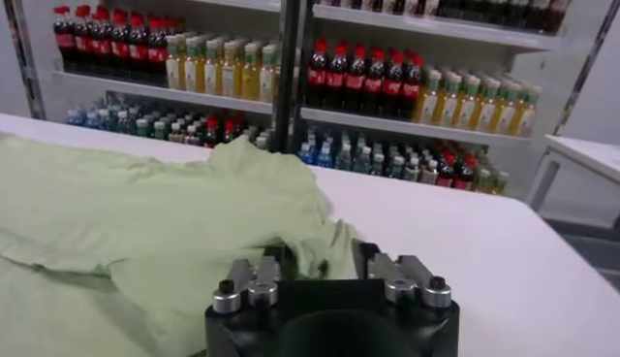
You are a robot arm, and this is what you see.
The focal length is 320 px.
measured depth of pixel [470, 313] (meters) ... 0.30
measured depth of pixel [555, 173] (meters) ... 1.07
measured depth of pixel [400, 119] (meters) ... 1.23
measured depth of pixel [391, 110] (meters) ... 1.24
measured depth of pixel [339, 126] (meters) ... 1.49
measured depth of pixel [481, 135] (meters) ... 1.20
